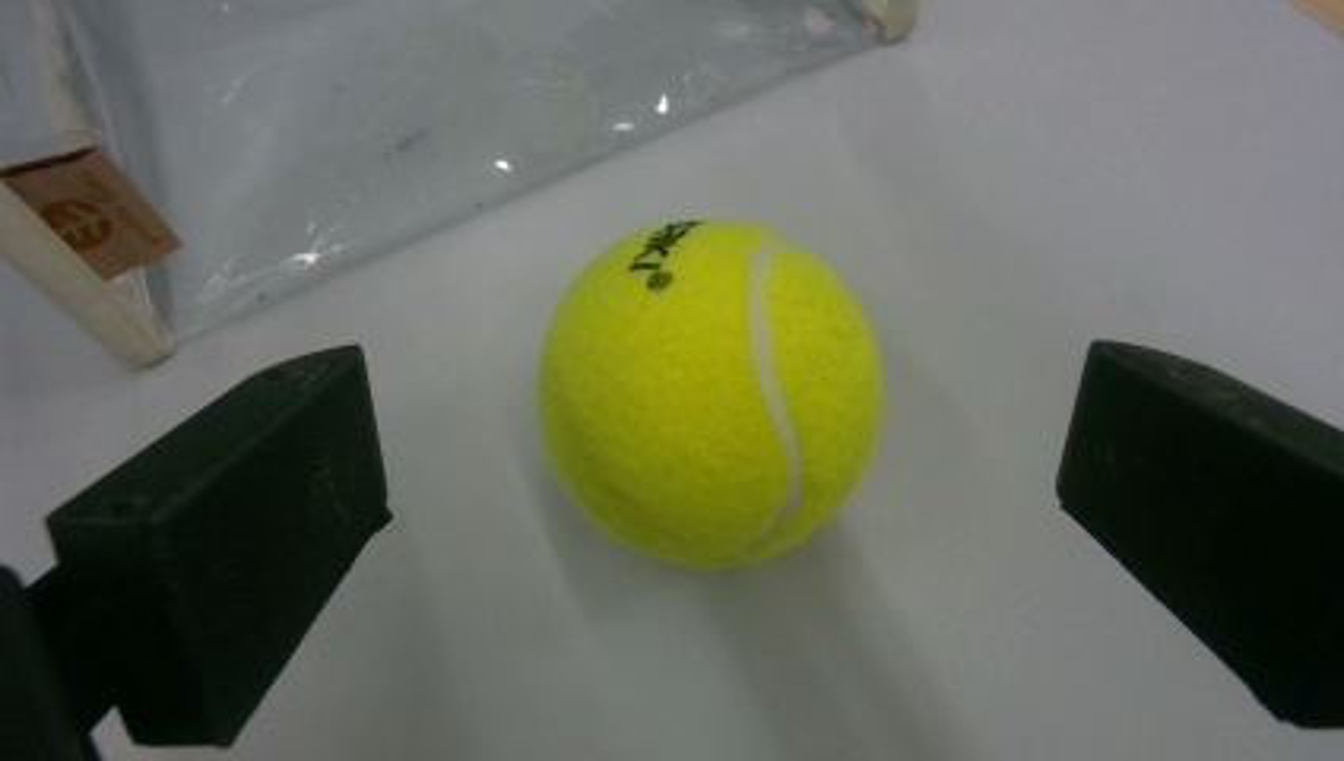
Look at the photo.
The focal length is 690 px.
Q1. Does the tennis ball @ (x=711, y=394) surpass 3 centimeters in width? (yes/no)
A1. yes

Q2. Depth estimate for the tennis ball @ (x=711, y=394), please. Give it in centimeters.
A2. Close to 10.7 centimeters.

